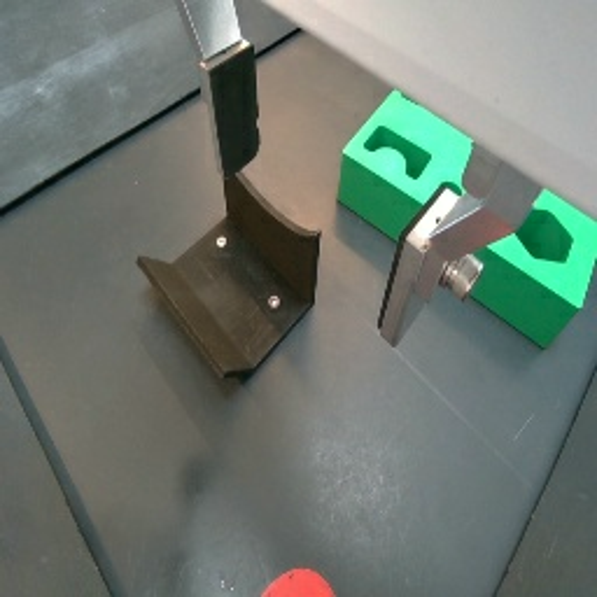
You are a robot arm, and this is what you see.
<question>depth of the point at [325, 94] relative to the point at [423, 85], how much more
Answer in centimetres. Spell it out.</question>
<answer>Forty-two centimetres.</answer>
